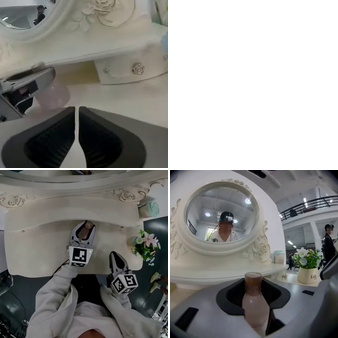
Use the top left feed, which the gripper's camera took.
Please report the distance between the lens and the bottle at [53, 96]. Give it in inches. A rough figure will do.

10in.

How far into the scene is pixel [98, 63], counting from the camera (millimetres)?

249mm.

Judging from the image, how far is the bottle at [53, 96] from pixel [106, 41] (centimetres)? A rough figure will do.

19cm.

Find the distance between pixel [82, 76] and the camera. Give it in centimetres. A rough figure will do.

35cm.

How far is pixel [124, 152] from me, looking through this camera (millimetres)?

60mm.

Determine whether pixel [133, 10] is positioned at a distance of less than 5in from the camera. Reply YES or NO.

NO.

